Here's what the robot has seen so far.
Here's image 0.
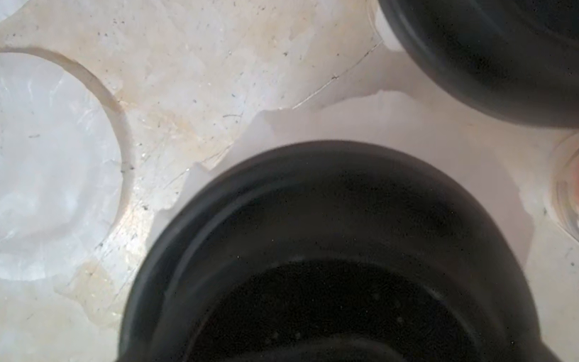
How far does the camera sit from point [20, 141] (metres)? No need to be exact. 0.28 m
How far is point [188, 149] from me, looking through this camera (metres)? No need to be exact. 0.28 m
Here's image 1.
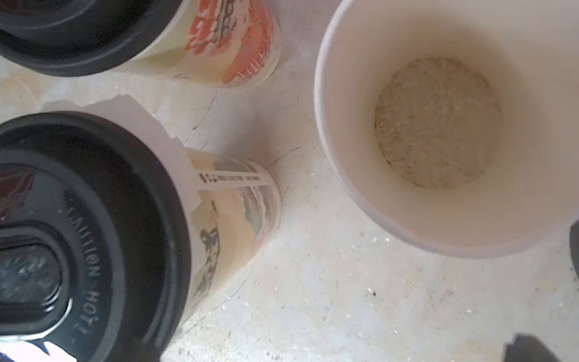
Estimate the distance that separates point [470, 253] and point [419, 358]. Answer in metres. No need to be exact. 0.19 m
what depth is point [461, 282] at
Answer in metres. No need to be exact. 0.30 m
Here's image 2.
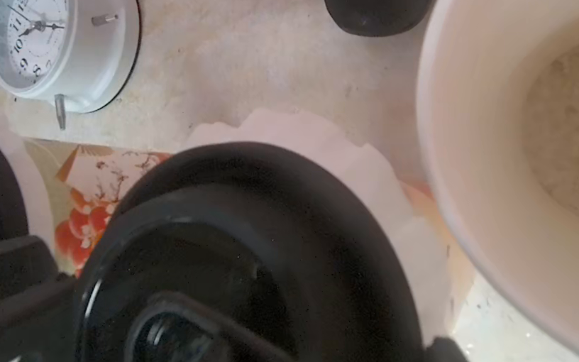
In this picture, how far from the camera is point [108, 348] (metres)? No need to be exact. 0.12 m
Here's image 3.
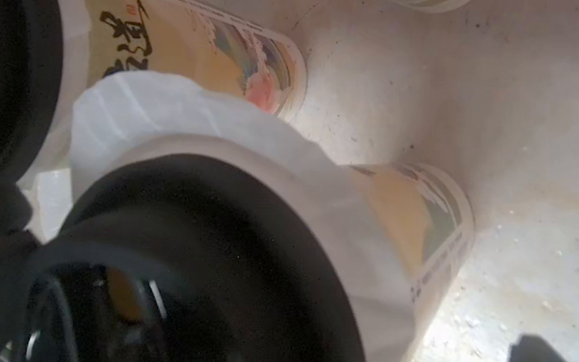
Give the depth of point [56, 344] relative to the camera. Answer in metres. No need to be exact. 0.11 m
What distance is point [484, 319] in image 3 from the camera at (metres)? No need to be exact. 0.25 m
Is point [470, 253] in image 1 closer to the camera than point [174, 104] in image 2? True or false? true
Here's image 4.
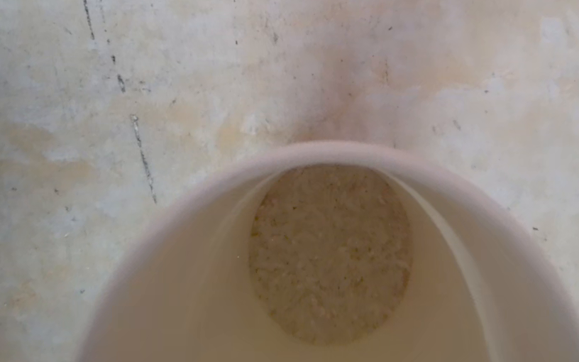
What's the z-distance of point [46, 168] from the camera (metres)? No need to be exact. 0.25 m
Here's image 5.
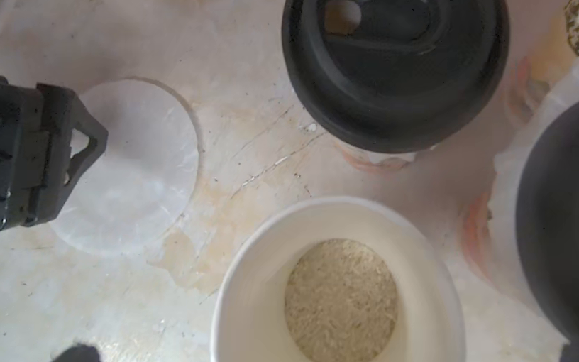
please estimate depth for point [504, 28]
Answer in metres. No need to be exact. 0.17 m
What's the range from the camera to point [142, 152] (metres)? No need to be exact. 0.36 m
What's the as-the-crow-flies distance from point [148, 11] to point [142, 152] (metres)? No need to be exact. 0.11 m
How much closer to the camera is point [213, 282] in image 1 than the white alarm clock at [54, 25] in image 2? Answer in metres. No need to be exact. 0.15 m
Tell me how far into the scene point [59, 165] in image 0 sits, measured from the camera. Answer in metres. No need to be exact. 0.28 m
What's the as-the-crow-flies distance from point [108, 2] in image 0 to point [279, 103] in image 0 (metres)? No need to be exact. 0.11 m
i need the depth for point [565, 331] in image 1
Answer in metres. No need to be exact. 0.29 m
